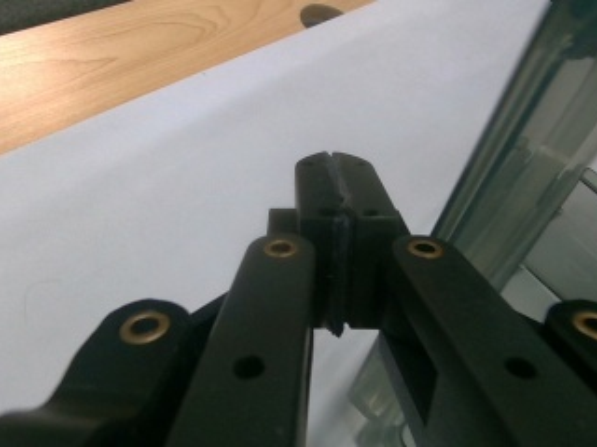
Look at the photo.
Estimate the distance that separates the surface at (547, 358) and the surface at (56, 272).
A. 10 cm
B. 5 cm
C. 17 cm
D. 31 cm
C
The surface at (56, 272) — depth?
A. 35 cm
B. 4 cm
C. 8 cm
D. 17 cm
D
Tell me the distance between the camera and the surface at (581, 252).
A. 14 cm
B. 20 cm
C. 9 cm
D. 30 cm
B
